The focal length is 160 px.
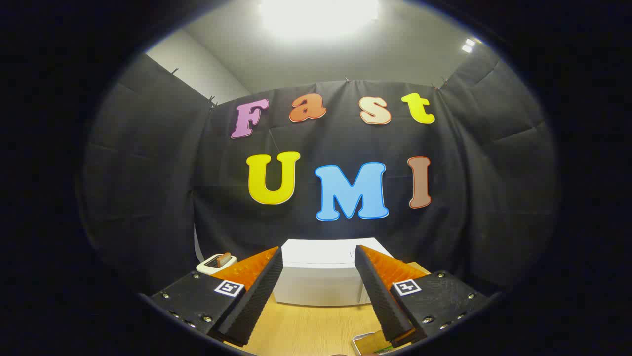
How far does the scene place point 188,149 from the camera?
80.1 centimetres

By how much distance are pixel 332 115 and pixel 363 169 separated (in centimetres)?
39.6

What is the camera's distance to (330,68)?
1544 mm

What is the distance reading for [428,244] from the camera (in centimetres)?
68.5

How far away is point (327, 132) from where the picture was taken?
0.820 meters

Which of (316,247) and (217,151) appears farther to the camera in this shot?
(217,151)

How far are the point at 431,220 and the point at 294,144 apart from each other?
872 millimetres

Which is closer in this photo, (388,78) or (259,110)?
(259,110)

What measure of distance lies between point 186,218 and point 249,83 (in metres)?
2.298

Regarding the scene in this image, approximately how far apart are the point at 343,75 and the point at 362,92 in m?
1.239

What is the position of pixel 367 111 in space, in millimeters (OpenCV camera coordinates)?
(271, -476, 809)

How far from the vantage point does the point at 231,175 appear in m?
0.849

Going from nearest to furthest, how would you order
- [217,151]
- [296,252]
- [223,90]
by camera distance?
1. [296,252]
2. [217,151]
3. [223,90]

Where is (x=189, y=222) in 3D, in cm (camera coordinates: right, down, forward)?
(-84.3, 28.0, 76.4)

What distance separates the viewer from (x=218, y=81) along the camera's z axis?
4.468ft

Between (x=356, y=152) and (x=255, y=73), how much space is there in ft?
7.130

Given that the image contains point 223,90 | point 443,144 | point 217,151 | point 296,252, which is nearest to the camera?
point 296,252

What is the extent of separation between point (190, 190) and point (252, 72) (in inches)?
81.12

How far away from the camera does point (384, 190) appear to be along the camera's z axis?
73.5 cm

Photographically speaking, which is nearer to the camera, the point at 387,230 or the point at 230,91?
the point at 387,230

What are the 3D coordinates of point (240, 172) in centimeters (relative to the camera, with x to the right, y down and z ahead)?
(-45.7, -7.9, 84.7)

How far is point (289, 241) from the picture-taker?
684mm

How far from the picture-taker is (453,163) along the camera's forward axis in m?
0.682
